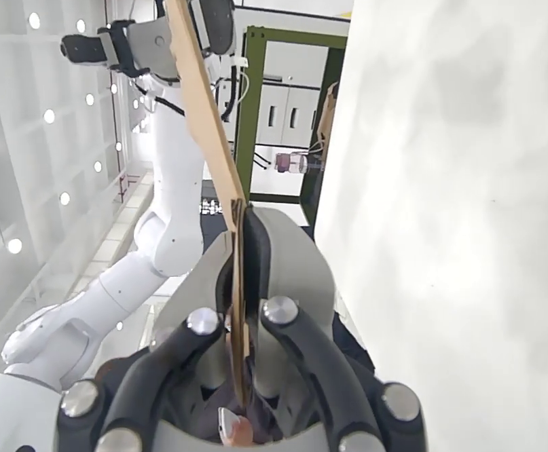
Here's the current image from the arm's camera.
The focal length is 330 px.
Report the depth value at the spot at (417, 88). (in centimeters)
~37.5 cm

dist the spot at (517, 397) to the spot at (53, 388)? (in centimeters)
~54.4 cm

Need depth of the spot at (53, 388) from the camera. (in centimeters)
~42.6 cm

